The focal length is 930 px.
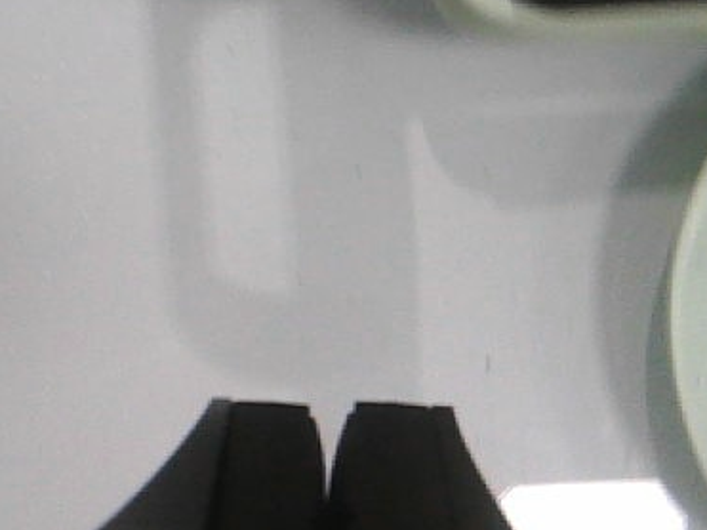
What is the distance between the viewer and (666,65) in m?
0.33

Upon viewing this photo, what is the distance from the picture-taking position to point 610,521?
321 mm

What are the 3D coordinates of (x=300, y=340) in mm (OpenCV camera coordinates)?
(-18, 25, 311)

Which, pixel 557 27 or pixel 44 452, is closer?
pixel 557 27

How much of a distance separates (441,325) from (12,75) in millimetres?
164

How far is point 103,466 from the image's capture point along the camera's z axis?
0.30 metres

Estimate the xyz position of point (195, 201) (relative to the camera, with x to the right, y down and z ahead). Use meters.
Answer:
(-0.053, -0.021, 0.309)

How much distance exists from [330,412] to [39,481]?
3.75 inches

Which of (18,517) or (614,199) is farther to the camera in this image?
(614,199)

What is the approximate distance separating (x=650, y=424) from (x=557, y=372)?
0.122ft

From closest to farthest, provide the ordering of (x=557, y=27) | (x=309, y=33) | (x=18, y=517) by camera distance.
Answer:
(x=557, y=27) → (x=18, y=517) → (x=309, y=33)

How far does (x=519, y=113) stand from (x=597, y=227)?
48 mm

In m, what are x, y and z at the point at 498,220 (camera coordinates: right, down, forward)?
(0.050, -0.015, 0.322)

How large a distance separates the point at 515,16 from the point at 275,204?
0.10 metres

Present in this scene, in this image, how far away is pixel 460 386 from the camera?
0.32 metres

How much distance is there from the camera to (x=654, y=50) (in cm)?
33.2

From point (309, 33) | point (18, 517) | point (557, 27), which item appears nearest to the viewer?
point (557, 27)

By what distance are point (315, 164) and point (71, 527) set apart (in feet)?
0.46

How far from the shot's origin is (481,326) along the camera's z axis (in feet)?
1.05

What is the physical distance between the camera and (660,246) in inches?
12.95

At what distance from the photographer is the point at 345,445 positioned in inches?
4.07

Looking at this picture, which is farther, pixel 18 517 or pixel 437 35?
pixel 437 35

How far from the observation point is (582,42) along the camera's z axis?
1.079ft
